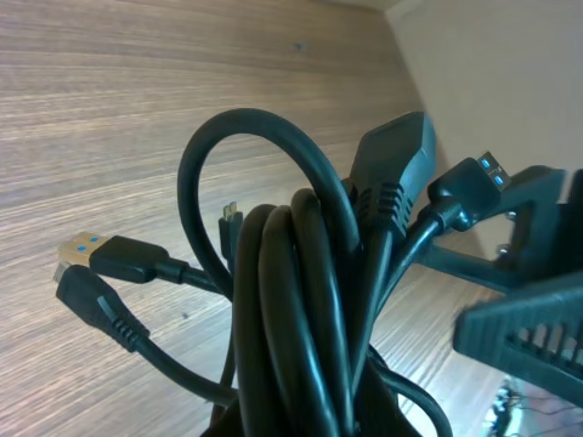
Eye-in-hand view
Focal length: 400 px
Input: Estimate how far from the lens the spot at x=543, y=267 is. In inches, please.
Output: 6.8 in
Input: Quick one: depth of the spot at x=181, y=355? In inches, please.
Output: 14.6 in
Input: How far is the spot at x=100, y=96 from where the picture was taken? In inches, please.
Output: 15.3 in
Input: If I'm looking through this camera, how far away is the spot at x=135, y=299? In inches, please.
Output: 14.2 in
